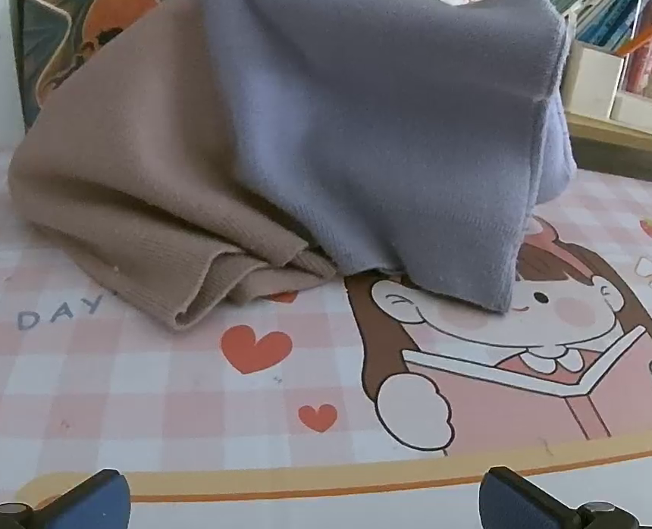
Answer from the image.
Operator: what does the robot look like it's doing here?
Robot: Probably handling or folding the soft knitted fabric in front of it.
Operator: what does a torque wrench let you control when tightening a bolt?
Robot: how much torque is applied
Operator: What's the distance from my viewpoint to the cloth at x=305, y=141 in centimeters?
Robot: Around 29.9 cm.
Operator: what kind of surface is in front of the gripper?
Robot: A tabletop or mat with a checked pattern and a cartoon girl printed on it.
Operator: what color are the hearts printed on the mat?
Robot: red
